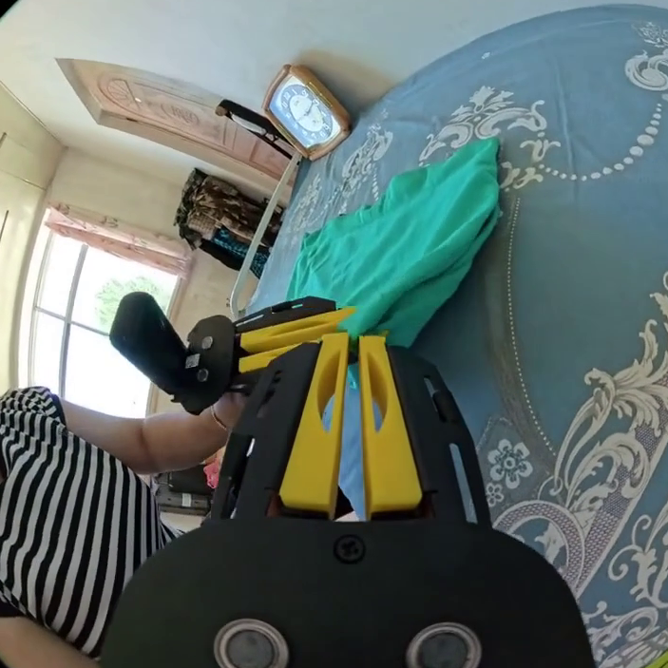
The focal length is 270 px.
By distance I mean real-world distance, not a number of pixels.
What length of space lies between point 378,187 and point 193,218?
2379 millimetres

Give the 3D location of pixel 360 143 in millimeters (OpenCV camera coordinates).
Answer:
(80, -639, 759)

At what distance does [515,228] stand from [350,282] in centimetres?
29.5

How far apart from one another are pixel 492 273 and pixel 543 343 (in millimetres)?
103

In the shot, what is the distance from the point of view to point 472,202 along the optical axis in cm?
28.9

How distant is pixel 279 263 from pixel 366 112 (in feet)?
2.271

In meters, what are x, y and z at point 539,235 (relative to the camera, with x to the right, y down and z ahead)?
(0.217, -0.109, 0.221)

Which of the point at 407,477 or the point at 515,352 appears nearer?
the point at 407,477

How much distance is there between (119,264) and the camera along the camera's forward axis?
2.833 meters

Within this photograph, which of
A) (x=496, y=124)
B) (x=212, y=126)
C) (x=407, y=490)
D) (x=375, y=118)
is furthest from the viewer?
(x=212, y=126)

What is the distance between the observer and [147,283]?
3051 millimetres

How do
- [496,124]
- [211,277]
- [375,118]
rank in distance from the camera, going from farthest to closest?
1. [211,277]
2. [375,118]
3. [496,124]

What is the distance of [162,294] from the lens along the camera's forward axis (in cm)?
315.7

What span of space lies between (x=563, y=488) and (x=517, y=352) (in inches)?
5.16

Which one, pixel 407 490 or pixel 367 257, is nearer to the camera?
pixel 407 490

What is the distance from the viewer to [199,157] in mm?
1910

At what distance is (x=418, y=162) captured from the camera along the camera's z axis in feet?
1.494

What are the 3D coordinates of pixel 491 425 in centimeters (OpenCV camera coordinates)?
(14.7, 8.5, 21.3)

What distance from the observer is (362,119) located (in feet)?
2.655

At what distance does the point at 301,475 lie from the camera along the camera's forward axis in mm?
63

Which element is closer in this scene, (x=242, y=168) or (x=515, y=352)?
(x=515, y=352)

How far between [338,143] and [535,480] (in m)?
1.211

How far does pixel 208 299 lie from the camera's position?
10.945 ft
